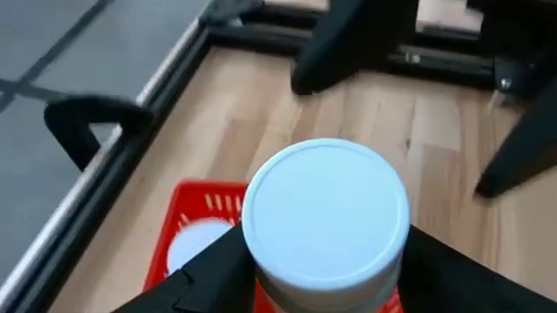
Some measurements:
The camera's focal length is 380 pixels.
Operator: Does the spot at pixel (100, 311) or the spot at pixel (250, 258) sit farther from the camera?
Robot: the spot at pixel (100, 311)
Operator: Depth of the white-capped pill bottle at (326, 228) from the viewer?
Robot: about 7.5 centimeters
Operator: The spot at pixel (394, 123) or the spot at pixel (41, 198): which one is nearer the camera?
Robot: the spot at pixel (394, 123)
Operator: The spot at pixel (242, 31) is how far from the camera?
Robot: about 43.4 centimeters
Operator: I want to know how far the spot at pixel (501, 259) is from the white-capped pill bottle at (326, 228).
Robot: about 25.9 centimeters
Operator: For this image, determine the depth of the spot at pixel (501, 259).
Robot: about 27.1 centimeters
